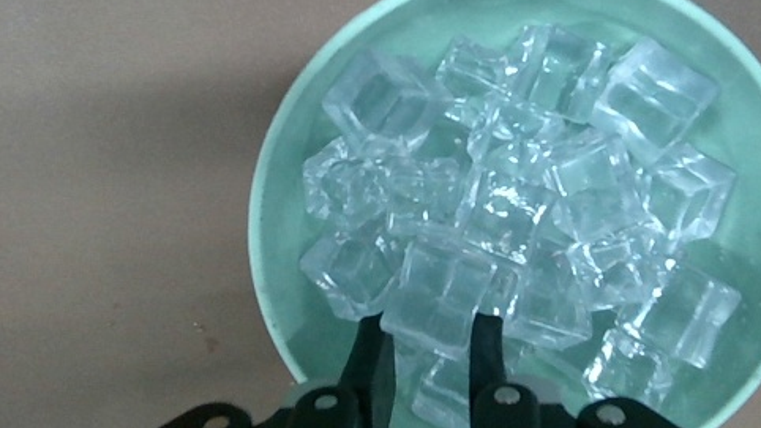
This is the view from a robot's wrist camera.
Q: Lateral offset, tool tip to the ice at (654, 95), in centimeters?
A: 6 cm right
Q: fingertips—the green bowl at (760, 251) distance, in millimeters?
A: 89 mm
